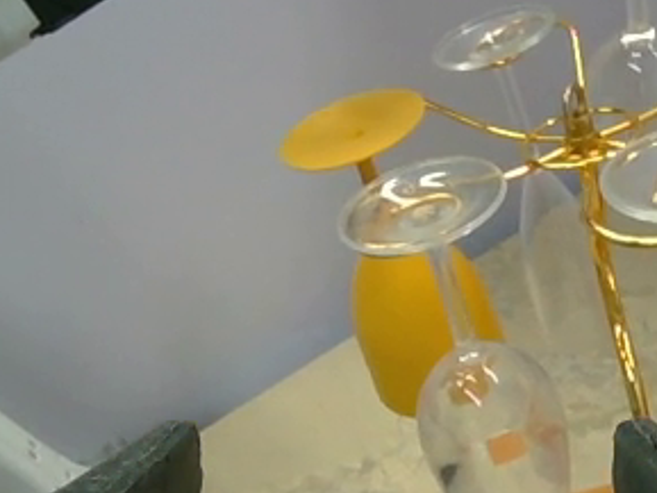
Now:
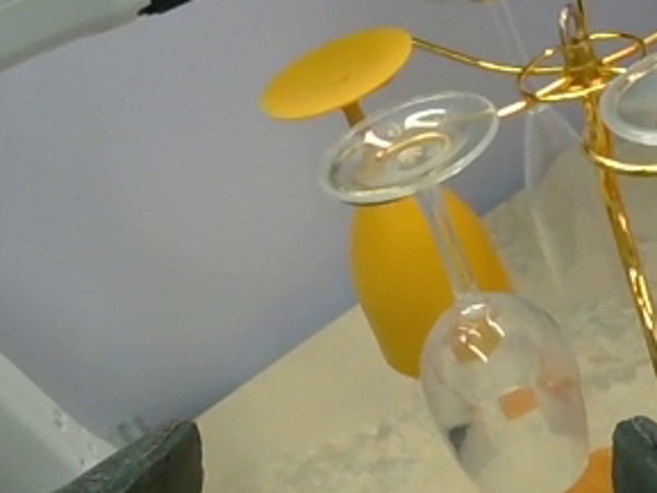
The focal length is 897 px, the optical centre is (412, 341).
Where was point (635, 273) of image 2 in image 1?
[620, 329]
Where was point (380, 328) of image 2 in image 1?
[378, 369]
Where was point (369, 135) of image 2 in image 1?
[384, 191]
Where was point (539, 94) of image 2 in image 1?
[542, 161]
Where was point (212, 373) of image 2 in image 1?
[199, 401]
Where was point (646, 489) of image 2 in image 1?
on the gripper
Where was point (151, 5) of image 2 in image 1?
moved
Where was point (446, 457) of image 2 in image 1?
out of view
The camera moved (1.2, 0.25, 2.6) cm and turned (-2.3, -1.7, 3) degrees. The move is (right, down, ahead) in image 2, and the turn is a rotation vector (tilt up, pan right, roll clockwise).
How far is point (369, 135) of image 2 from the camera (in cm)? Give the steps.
Same point in image 1: (384, 191)
Lens distortion: small
Without the rotation = (384, 191) rotated by (2.3, 1.7, -3) degrees = (402, 155)
Parallax in x = 402 - 369 = 33 px
Pixels from centre = 402 - 412 = -10 px
Depth = (focal length * move right - pixels from centre * move ahead) / parallax = (897 * 1.2 - (-10) * 2.6) / 33 = (1076.4 - (-26)) / 33 = 1102.4 / 33 = 33.4 cm
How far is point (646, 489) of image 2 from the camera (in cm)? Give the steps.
Same point in image 1: it moves with the camera, so can't triangulate
Estimated depth: about 12.8 cm
